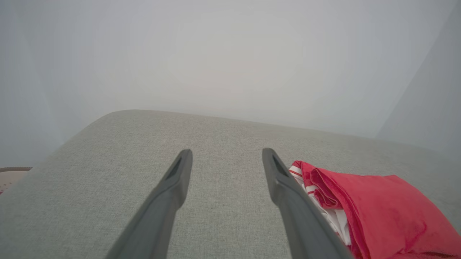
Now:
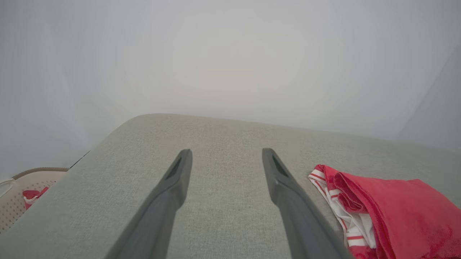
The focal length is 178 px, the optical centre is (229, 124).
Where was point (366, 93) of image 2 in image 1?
[347, 92]
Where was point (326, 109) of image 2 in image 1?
[308, 107]
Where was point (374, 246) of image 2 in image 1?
[349, 242]
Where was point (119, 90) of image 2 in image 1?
[96, 85]
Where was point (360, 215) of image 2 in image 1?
[335, 211]
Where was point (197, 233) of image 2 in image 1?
hidden
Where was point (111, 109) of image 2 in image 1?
[87, 106]
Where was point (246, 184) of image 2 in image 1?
[222, 182]
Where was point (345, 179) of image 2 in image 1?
[322, 175]
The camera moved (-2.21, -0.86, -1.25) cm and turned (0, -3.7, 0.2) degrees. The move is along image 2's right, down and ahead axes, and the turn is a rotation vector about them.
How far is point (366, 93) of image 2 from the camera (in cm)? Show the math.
Match in image 1: (347, 92)
Lens distortion: small
Without the rotation = (347, 92) rotated by (0, 3.7, -0.2) degrees = (364, 90)
Shift in y = 90 - 93 = -3 px, too small to triangulate
Depth by eye ≈ 64.0 cm
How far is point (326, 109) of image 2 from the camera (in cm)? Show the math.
Match in image 1: (308, 107)
Lens distortion: small
Without the rotation = (308, 107) rotated by (0, 3.7, -0.2) degrees = (322, 106)
Shift in x = 322 - 326 = -4 px, too small to triangulate
Depth by eye ≈ 67.5 cm
